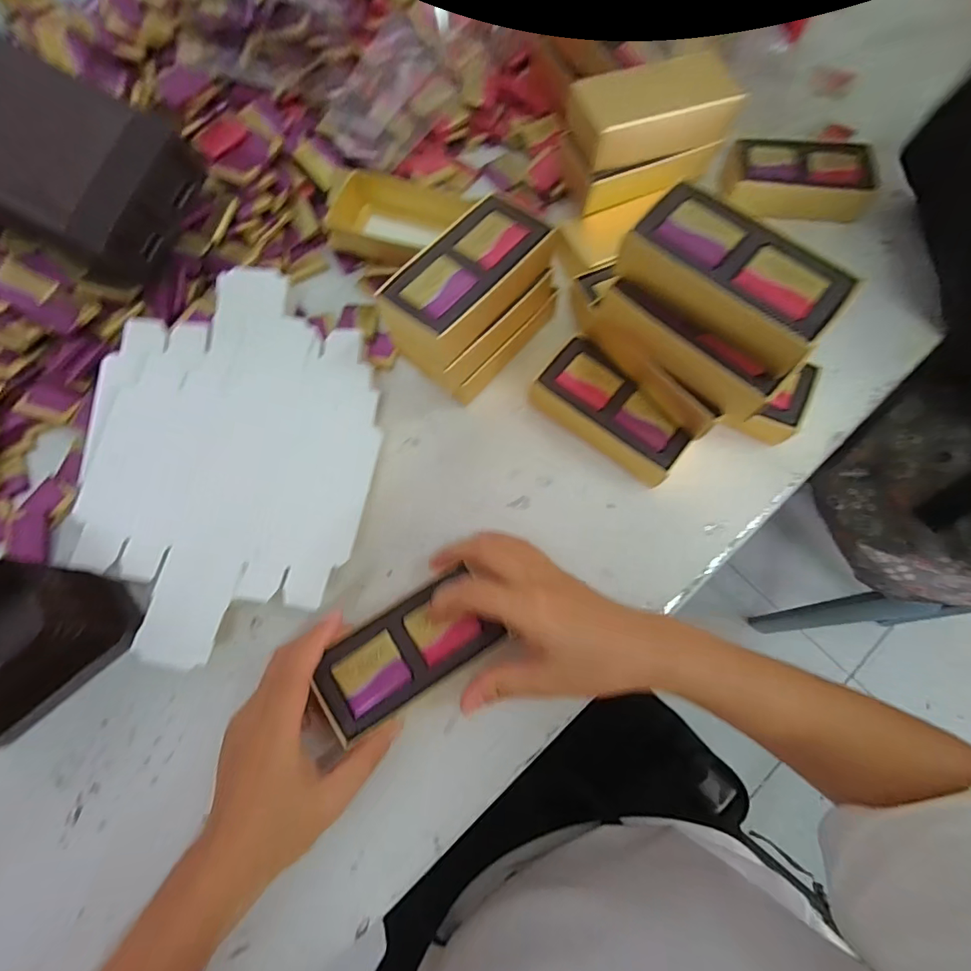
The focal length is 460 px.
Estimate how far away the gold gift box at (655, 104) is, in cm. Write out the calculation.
Opposite edges: (570, 131), (742, 89)
Physical size ≈ 13.3 cm
Size in the image = √((742 - 570)² + (131 - 89)²) = 177 px
Distance = focal length · physical size / size in the image = 460 · 13.3 / 177 = 34.6 cm
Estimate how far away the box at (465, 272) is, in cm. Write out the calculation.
Opposite edges: (395, 347), (535, 215)
Physical size ≈ 12.6 cm
Size in the image = √((535 - 395)² + (347 - 215)²) = 192 px
Distance = focal length · physical size / size in the image = 460 · 12.6 / 192 = 30.2 cm
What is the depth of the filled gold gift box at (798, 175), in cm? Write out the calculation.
Opposite edges: (720, 179), (878, 186)
Physical size ≈ 14.0 cm
Size in the image = √((878 - 720)² + (186 - 179)²) = 158 px
Distance = focal length · physical size / size in the image = 460 · 14.0 / 158 = 40.8 cm
